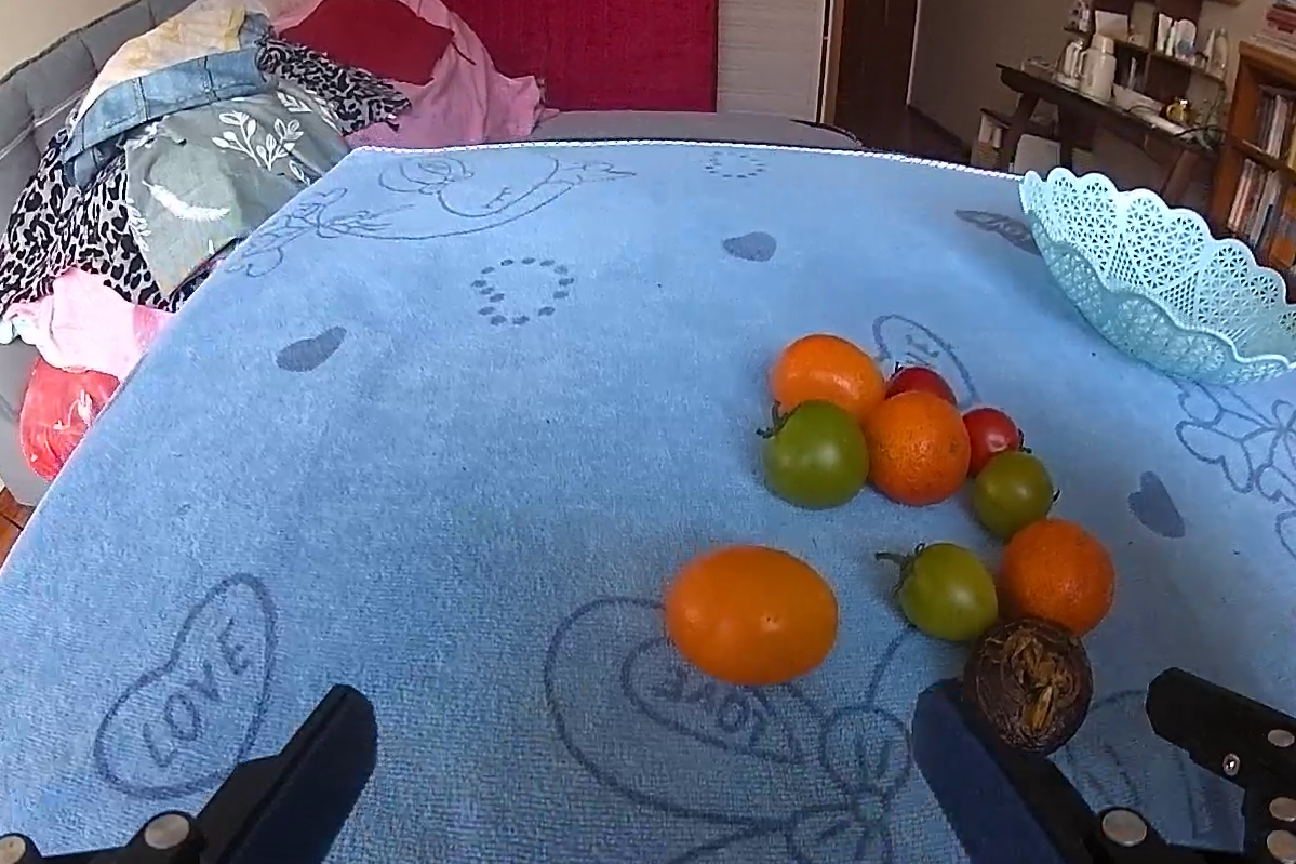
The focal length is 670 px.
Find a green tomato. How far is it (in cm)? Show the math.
Location: (814, 450)
Endpoints: (816, 400), (816, 508)
Size in the image = 508 - 400 = 108 px
Actual size: about 3.5 cm
Distance = focal length * actual size / size in the image = 670 * 3.5 / 108 = 21.7 cm
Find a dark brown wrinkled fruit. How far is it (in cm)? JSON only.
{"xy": [1030, 679], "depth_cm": 15.0}
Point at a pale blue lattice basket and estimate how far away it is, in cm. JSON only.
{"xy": [1180, 298], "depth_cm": 33.6}
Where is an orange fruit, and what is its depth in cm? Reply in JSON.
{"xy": [1055, 571], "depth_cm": 17.0}
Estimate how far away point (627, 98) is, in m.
2.681
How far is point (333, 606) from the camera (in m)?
0.185
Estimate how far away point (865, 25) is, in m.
3.893
